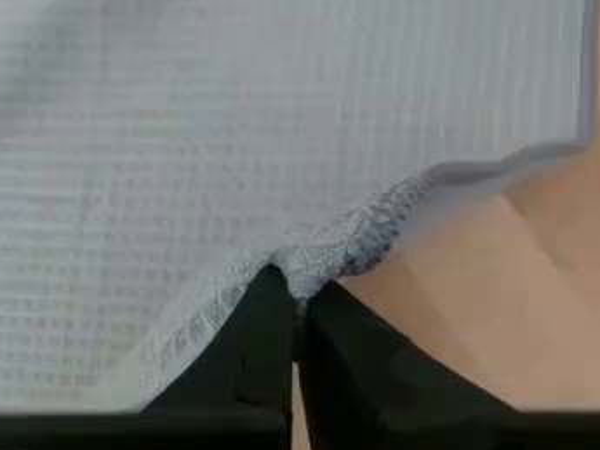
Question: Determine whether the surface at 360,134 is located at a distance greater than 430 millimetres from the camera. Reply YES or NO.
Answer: NO

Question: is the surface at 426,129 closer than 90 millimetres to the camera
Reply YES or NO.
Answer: NO

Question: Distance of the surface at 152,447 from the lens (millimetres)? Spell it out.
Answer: thirty-five millimetres

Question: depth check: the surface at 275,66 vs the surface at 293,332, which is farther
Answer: the surface at 275,66

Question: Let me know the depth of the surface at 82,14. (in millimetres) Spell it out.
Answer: two hundred thirty-four millimetres

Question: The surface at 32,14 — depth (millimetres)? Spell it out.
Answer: two hundred thirty-seven millimetres

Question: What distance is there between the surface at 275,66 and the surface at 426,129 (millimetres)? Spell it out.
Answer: sixty-five millimetres

